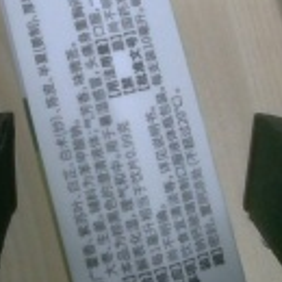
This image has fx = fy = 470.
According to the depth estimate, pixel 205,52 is 17.6 cm from the camera.
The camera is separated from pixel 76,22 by 7.4 cm.
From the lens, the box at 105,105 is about 7.5 cm away.
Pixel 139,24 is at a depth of 7.6 cm.
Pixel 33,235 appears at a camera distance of 16.2 cm.
